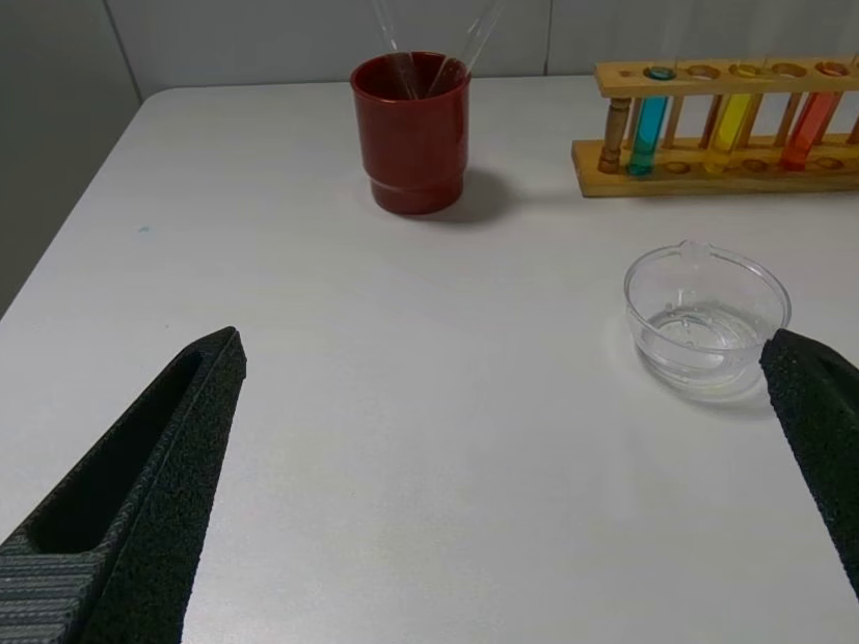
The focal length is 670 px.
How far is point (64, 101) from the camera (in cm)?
68.1
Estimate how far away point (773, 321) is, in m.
0.388
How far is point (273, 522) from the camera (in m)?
0.320
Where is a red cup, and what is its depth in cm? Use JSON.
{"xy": [411, 128], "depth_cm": 43.2}
